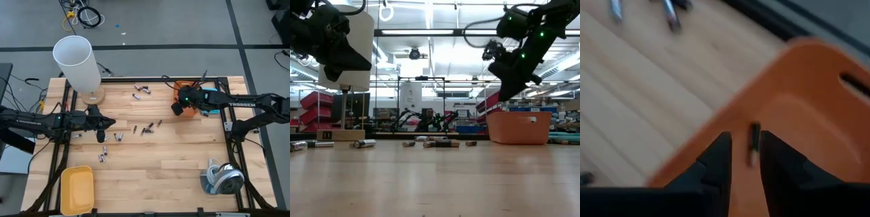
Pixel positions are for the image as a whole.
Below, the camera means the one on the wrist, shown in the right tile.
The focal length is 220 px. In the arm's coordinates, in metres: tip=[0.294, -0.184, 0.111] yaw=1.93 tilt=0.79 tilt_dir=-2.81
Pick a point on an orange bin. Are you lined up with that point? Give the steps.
Orange bin: pixel (825, 134)
Where the gripper would land if lowered vertically: (725, 169)
Gap right in the picture ≈ 0.106 m
Gap up in the picture ≈ 0.036 m
Picture right, in the arm's axes = (cos(yaw), sin(yaw)) = (cos(1.93), sin(1.93)) = (-0.352, 0.936)
Picture up, in the arm's axes = (-sin(yaw), cos(yaw)) = (-0.936, -0.352)
Move = gap right × picture right + gap up × picture up = 0.106 × (-0.352, 0.936) + 0.036 × (-0.936, -0.352) = (-0.071, 0.087) m
Goal = tip + move = (0.294, -0.184) + (-0.071, 0.087) = (0.223, -0.097) m
Length of the move = √((-0.071)² + 0.087²) = 0.112 m
Lined up (within 0.02 m)? 0.112 ≥ 0.02, so no
